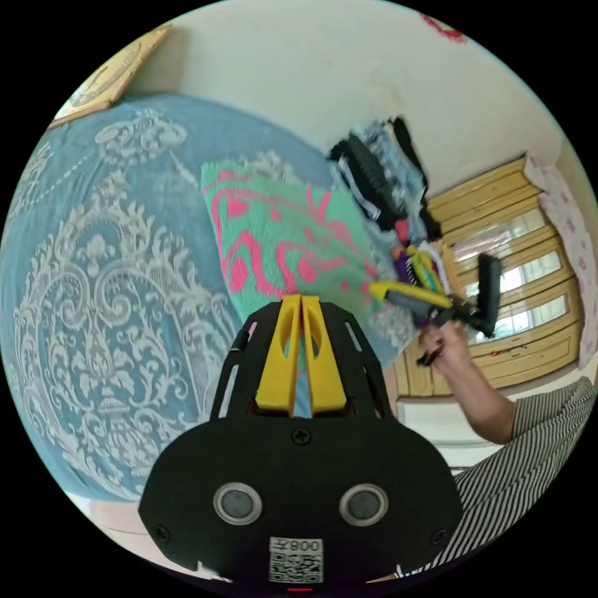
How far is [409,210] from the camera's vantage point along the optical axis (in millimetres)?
821

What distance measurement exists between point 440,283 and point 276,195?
1.088 meters

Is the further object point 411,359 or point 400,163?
point 411,359

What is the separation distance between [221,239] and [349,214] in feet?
1.235

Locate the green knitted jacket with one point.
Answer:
[281, 237]

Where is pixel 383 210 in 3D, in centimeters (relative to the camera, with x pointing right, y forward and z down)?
(44.8, 81.3, -51.5)

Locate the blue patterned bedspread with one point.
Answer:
[93,281]

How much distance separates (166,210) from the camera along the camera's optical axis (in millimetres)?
270

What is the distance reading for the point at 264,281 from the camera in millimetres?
297

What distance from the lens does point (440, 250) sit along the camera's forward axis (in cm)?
86.5

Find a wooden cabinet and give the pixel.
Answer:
(511,262)

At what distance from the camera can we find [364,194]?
77.6cm

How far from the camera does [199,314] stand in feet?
0.919

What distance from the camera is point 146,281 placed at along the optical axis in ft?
0.749

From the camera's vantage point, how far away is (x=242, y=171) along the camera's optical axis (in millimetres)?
334

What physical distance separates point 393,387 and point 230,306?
2.572 m

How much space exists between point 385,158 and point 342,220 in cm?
60.5

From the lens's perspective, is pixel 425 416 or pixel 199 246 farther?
pixel 425 416

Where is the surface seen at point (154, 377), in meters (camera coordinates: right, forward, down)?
(-0.230, 0.201, 0.114)

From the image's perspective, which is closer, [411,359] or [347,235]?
[347,235]
